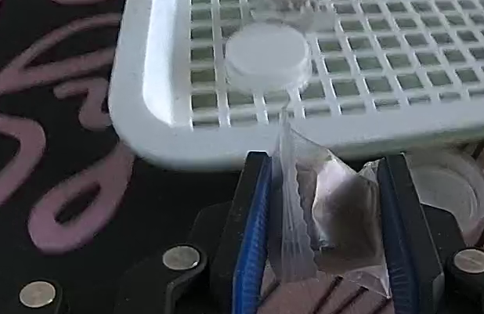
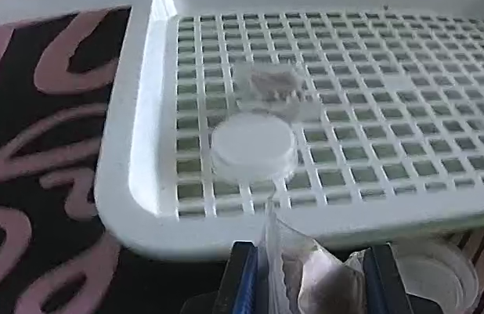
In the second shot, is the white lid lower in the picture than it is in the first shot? yes
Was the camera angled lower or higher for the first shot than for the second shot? lower
